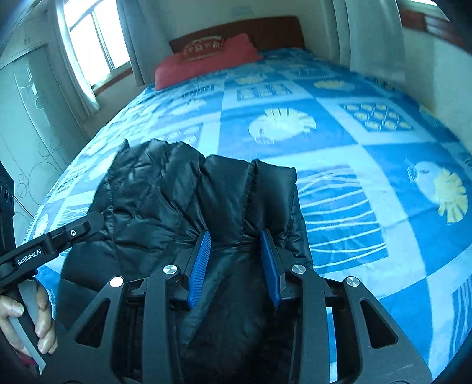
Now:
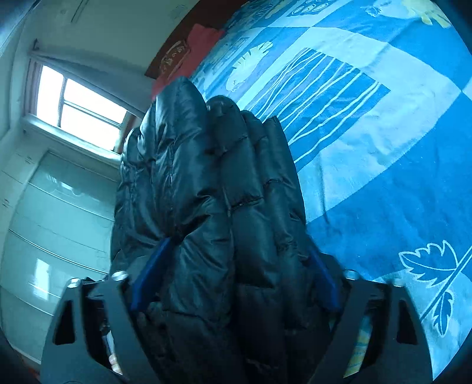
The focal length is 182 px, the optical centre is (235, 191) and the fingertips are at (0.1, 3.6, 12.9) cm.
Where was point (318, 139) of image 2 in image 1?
[328, 262]
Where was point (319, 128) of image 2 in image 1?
[332, 253]
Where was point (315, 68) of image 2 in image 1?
[349, 196]
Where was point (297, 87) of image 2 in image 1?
[328, 201]
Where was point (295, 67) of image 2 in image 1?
[334, 180]
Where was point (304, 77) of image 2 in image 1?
[337, 197]
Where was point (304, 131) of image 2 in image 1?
[319, 248]
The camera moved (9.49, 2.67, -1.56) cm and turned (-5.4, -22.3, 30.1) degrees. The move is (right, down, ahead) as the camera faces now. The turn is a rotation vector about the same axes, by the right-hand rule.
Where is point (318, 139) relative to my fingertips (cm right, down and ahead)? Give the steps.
Same point in image 1: (328, 262)
Lens distortion: too large to triangulate
Depth by eye: about 11.7 cm
Right of the camera: about 5.9 cm
Down from the camera: about -3.7 cm
From the fingertips = (right, down, depth) - fingertips = (5.9, -3.7, 11.7) - (0.1, 3.6, 12.9) = (5.8, -7.3, -1.2) cm
Between the fingers? no
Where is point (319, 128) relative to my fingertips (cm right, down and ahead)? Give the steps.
Same point in image 1: (332, 253)
Lens distortion: too large to triangulate
Depth by eye: about 11.9 cm
Right of the camera: about 6.2 cm
Down from the camera: about -4.7 cm
From the fingertips = (right, down, depth) - fingertips = (6.2, -4.7, 11.9) - (0.1, 3.6, 12.9) = (6.1, -8.3, -1.0) cm
Between the fingers? no
